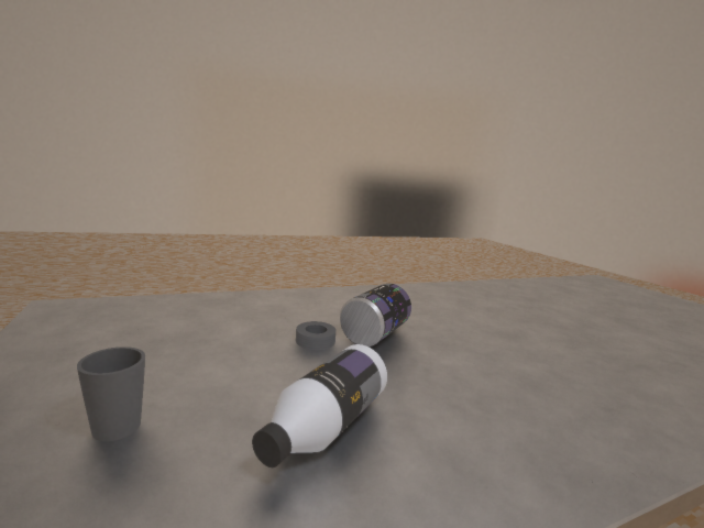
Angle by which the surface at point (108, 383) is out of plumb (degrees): 5°
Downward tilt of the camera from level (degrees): 13°
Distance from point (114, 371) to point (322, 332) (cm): 28.0 centimeters
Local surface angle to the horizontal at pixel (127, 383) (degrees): 85°
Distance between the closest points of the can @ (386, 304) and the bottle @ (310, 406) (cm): 10.6 centimeters
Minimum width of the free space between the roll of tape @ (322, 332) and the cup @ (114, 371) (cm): 21.8 centimeters
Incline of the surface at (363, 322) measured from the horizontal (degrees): 90°
